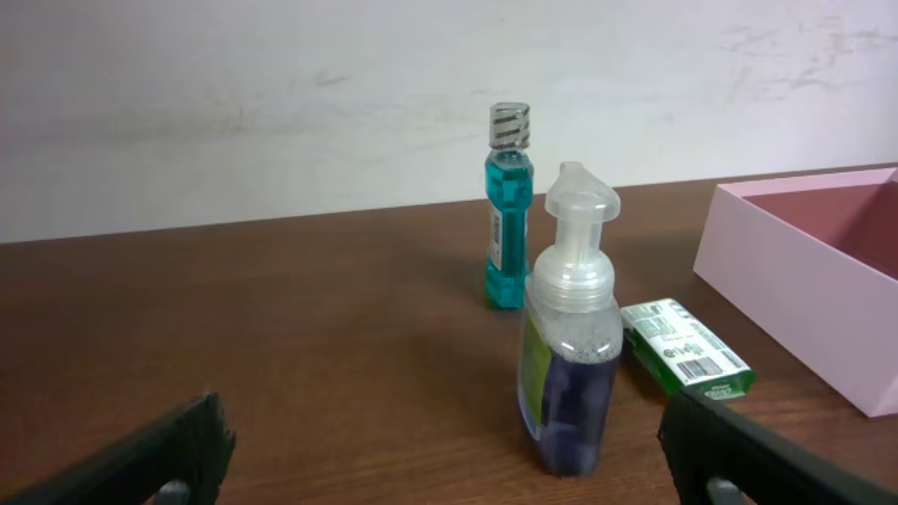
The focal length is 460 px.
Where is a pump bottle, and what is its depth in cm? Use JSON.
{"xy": [568, 330], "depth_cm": 23.1}
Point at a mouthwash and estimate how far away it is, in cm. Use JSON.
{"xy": [507, 211], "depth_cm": 36.7}
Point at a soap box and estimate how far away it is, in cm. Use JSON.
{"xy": [688, 348], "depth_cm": 32.5}
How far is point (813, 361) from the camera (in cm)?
33.7
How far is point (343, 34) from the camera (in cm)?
52.1
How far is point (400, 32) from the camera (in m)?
0.529
